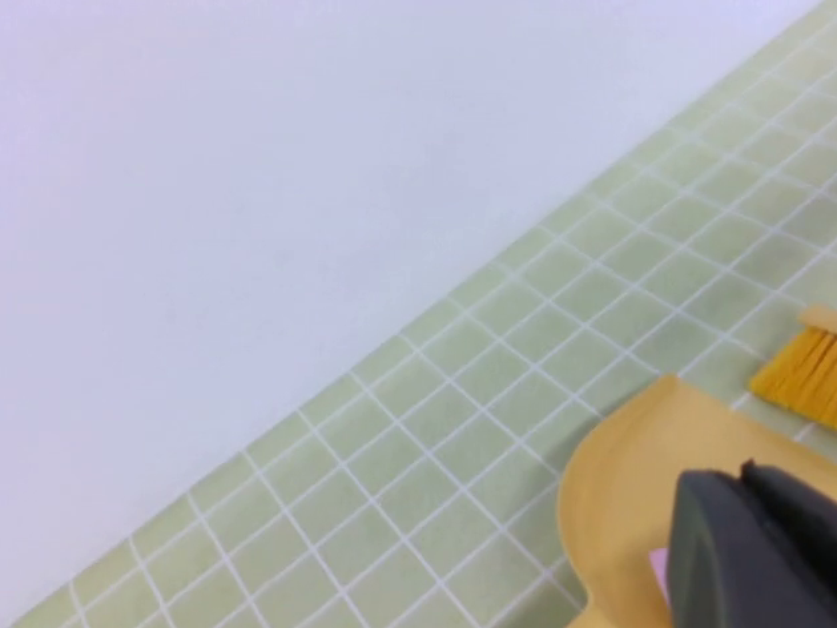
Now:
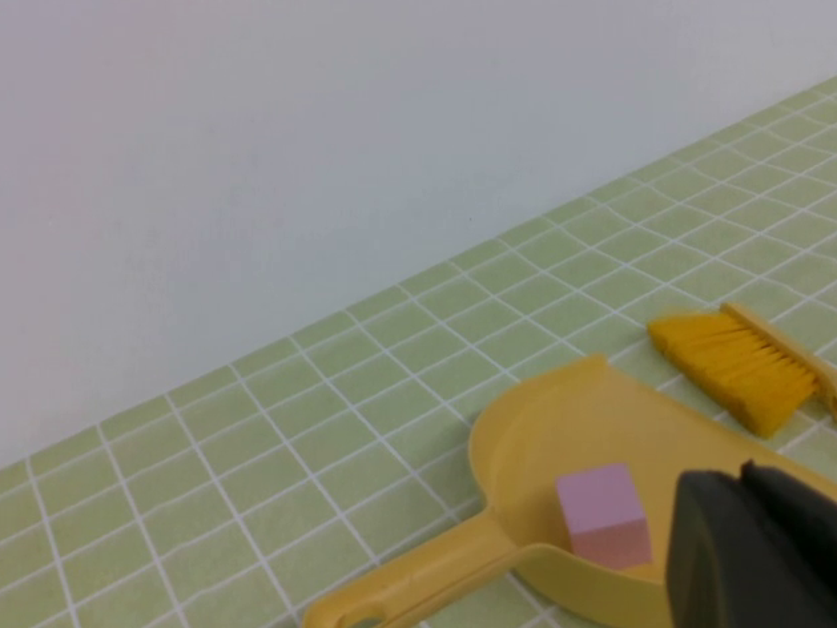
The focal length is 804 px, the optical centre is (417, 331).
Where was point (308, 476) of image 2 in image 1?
[400, 540]
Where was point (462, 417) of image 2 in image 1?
[539, 457]
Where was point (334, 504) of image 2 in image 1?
[431, 570]
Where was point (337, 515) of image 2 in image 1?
[436, 583]
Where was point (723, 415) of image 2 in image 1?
[805, 434]
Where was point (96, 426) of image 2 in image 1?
[187, 495]
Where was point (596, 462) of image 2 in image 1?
hidden
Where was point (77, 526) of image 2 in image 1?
[194, 611]
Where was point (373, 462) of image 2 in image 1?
[460, 518]
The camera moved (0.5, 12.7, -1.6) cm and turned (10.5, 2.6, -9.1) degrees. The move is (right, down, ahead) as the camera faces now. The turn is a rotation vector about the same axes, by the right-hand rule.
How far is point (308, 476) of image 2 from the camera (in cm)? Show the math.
In image 1: (400, 540)
Lens distortion: small
Without the rotation = (400, 540) rotated by (-10.5, -2.6, 9.1) degrees = (314, 699)
Parallax in y = 699 − 476 = 223 px
Pixels from centre = 699 − 331 = 368 px
Depth = (focal length × move down − pixels from centre × move ahead) / parallax = (804 × 12.7 − 368 × (-1.6)) / 223 = (10210.8 − (-588.8)) / 223 = 10799.6 / 223 = 48.4 cm
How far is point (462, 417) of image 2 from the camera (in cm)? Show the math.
In image 1: (539, 457)
Lens distortion: small
Without the rotation = (539, 457) rotated by (-10.5, -2.6, 9.1) degrees = (473, 628)
Parallax in y = 628 − 417 = 211 px
Pixels from centre = 628 − 331 = 297 px
Depth = (focal length × move down − pixels from centre × move ahead) / parallax = (804 × 12.7 − 297 × (-1.6)) / 211 = (10210.8 − (-475.2)) / 211 = 10686 / 211 = 50.6 cm
